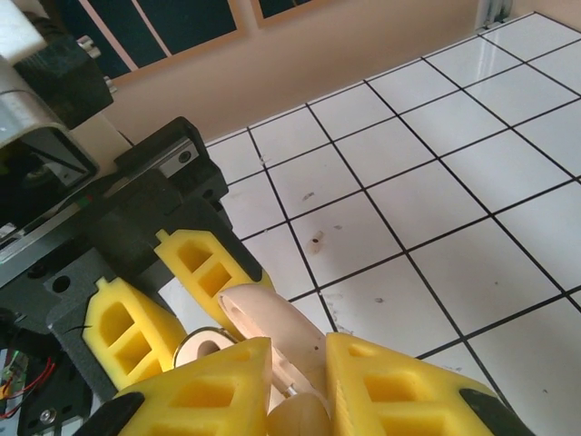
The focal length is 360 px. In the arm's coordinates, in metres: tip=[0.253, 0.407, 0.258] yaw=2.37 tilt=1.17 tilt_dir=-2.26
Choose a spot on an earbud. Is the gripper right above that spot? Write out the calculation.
Earbud: pixel (304, 420)
Where the gripper would land: (298, 354)
Offset right in the image ≈ 0.002 m
Offset up in the image ≈ -0.016 m
Image right, in the arm's axes = (cos(yaw), sin(yaw)) = (cos(2.37), sin(2.37)) = (-0.717, 0.697)
Image up, in the arm's axes = (-sin(yaw), cos(yaw)) = (-0.697, -0.717)
Move = offset right × image right + offset up × image up = 0.002 × (-0.717, 0.697) + (-0.016) × (-0.697, -0.717) = (0.010, 0.013) m
Goal = tip + move = (0.253, 0.407) + (0.010, 0.013) = (0.263, 0.420) m
Length of the move = √(0.010² + 0.013²) = 0.016 m
Lined up (within 0.02 m)? 0.016 < 0.02, so yes
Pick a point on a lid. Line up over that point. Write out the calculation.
Lid: pixel (272, 322)
Where the gripper would land: (298, 354)
Offset right in the image ≈ -0.008 m
Offset up in the image ≈ 0.009 m
Image right, in the arm's axes = (cos(yaw), sin(yaw)) = (cos(2.37), sin(2.37)) = (-0.717, 0.697)
Image up, in the arm's axes = (-sin(yaw), cos(yaw)) = (-0.697, -0.717)
Move = offset right × image right + offset up × image up = -0.008 × (-0.717, 0.697) + 0.009 × (-0.697, -0.717) = (-0.001, -0.012) m
Goal = tip + move = (0.253, 0.407) + (-0.001, -0.012) = (0.252, 0.395) m
Length of the move = √((-0.001)² + (-0.012)²) = 0.012 m
Lined up already (within 0.02 m)? 0.012 < 0.02, so yes
